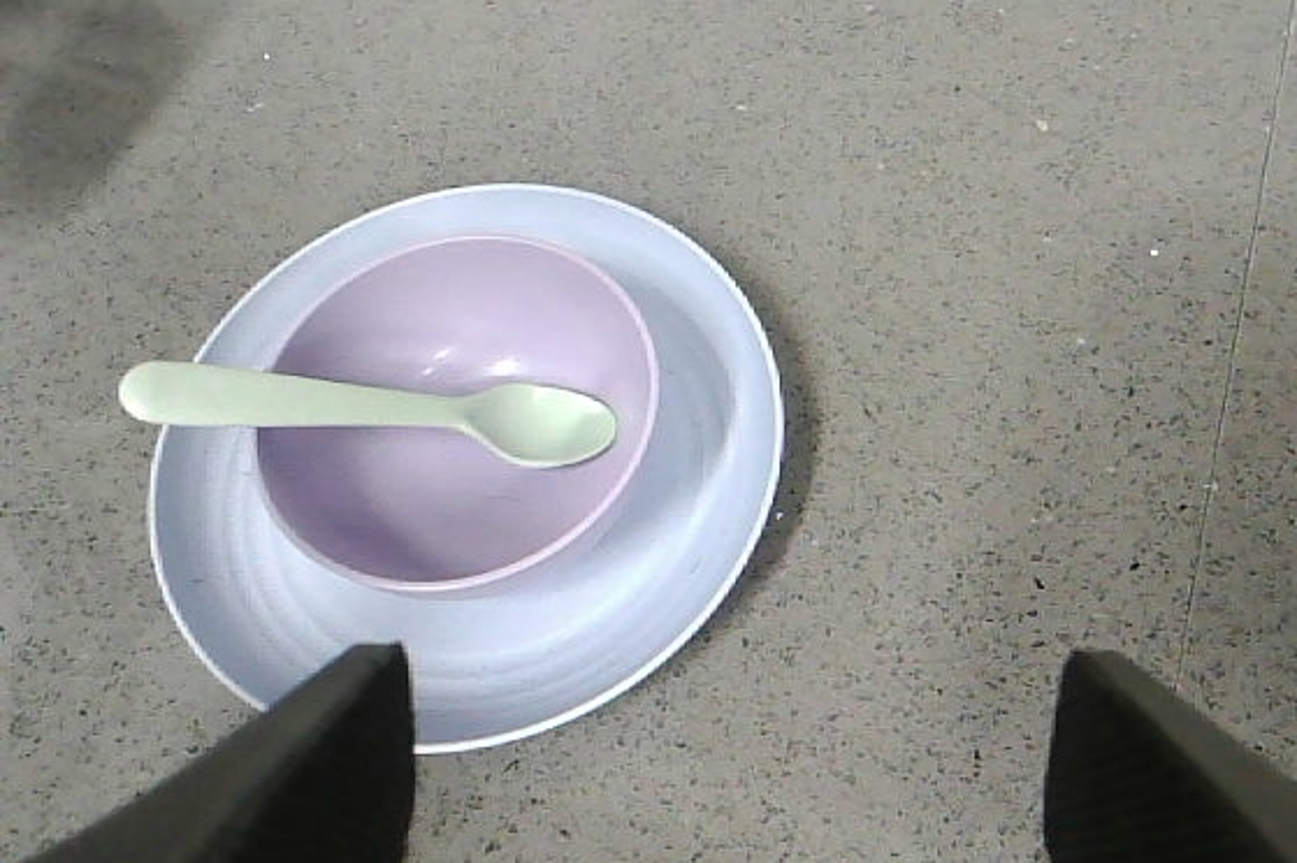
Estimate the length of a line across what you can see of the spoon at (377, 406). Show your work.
Real span ≈ 15.4 cm
Edges: (125, 377), (615, 435)
Span in pixels = √((615 − 125)² + (435 − 377)²) = 493 px
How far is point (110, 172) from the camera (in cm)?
51.3
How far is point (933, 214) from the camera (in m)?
0.466
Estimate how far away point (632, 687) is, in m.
0.382
